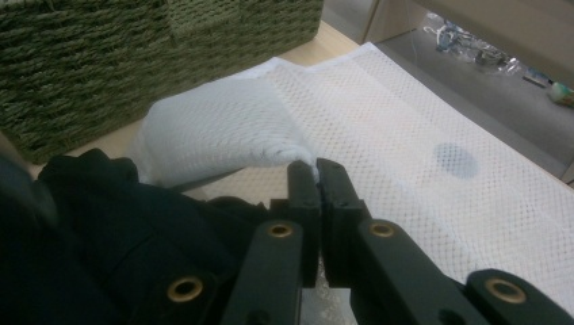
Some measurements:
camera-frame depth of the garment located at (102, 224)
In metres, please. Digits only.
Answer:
0.100
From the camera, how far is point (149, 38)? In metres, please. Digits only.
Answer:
0.246
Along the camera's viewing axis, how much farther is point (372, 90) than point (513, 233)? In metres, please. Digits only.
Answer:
0.093
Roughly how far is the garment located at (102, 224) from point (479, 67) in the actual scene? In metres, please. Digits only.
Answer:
1.795
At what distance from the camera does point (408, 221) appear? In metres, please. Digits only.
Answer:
0.260
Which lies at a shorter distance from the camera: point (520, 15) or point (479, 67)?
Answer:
point (520, 15)
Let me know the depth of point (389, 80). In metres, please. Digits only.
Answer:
0.372
